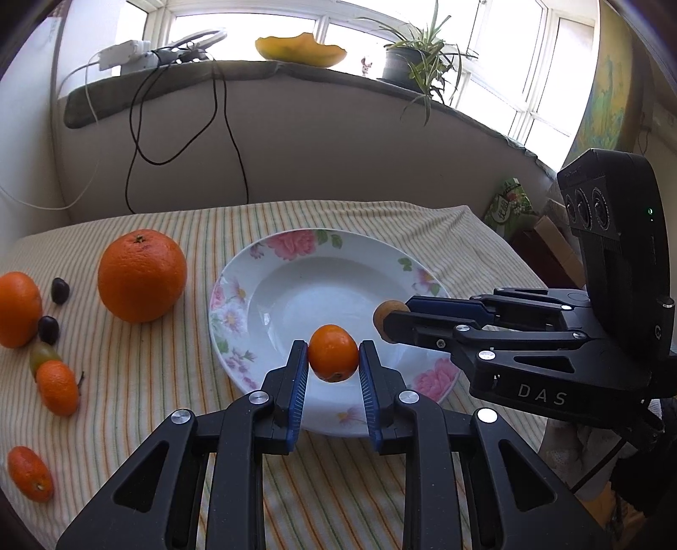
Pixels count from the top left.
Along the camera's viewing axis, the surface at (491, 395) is 0.075 m out.
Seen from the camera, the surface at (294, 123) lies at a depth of 0.411 m.
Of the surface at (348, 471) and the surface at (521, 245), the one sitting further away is the surface at (521, 245).
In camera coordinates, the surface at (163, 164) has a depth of 0.363 m.
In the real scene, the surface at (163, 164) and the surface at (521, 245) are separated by 0.974 m, point to point.
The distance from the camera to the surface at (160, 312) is 0.153 m.
